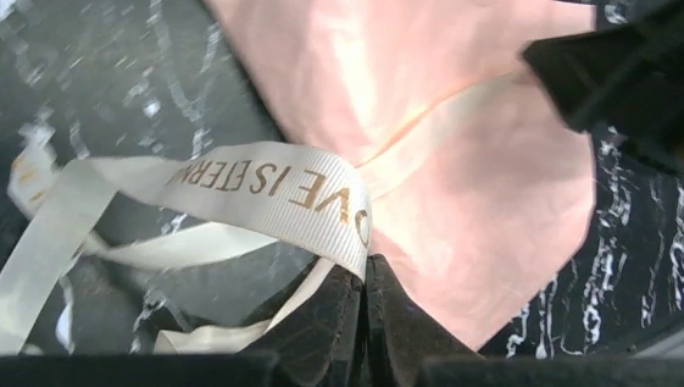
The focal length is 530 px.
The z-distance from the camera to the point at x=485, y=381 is 3.2 cm.
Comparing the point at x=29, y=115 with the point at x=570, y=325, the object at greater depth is the point at x=570, y=325.
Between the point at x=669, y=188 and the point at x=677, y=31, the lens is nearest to the point at x=677, y=31.
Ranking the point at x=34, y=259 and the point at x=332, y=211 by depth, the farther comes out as the point at x=34, y=259.
